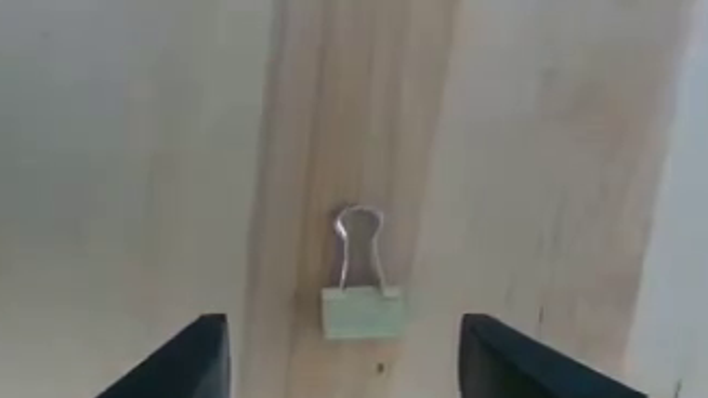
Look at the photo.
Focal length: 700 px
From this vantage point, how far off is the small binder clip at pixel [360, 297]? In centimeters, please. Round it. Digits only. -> 14
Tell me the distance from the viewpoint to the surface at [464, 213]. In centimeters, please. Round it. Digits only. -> 14
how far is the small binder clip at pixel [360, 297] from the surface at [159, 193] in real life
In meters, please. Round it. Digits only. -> 0.04
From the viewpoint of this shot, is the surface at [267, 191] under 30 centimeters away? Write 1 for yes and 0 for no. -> 1
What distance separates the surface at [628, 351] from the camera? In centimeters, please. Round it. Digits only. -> 14
